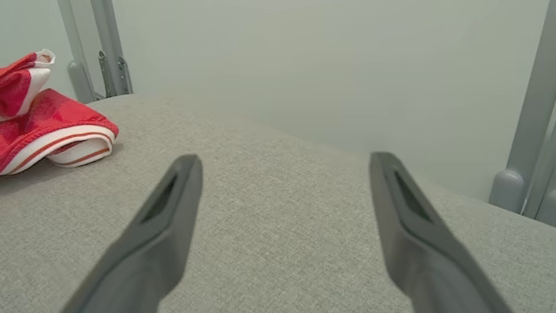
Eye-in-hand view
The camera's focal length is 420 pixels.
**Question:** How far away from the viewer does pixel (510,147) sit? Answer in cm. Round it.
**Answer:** 60 cm

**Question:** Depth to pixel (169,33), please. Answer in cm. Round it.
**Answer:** 97 cm

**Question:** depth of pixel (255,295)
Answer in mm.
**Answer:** 272 mm

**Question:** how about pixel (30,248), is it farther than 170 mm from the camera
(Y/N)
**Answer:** Y

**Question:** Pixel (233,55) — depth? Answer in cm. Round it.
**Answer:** 87 cm

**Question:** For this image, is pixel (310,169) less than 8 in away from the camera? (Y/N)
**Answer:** N

